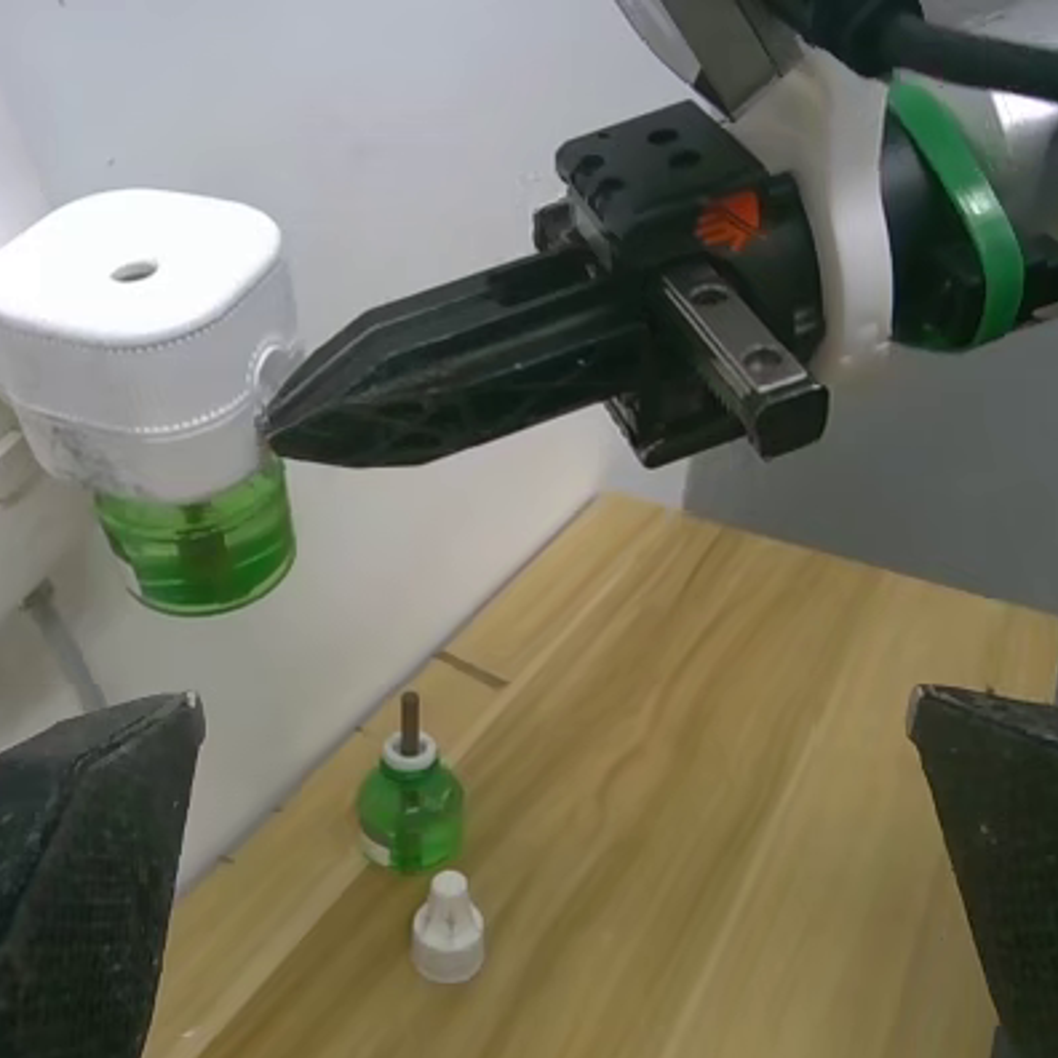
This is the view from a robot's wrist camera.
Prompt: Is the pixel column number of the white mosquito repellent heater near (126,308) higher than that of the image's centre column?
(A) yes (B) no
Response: B

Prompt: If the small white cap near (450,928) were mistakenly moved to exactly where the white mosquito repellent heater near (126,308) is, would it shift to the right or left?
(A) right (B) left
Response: B

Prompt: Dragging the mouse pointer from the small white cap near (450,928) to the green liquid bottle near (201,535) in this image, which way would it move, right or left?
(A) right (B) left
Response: B

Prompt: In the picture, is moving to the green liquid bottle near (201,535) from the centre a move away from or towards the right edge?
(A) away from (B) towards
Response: A

